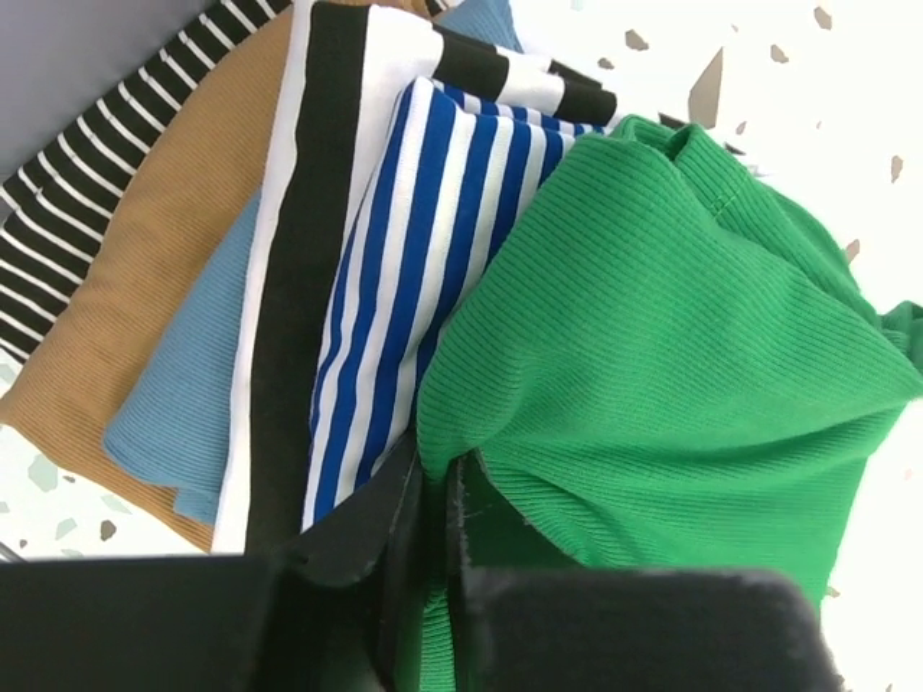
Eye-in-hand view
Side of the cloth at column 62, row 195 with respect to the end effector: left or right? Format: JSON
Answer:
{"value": "left"}
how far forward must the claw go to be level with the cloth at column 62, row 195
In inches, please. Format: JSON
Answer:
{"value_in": 3.8}
